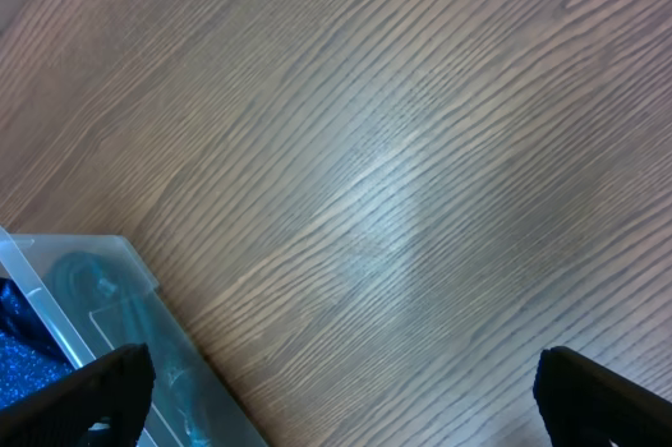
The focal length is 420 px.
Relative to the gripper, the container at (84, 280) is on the left.
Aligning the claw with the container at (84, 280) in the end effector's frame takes 218 millimetres to the left and 121 millimetres down.
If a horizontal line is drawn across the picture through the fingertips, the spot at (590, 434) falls below it.
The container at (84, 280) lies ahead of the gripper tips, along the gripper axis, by 217 millimetres.
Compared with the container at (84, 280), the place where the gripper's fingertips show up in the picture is lower.
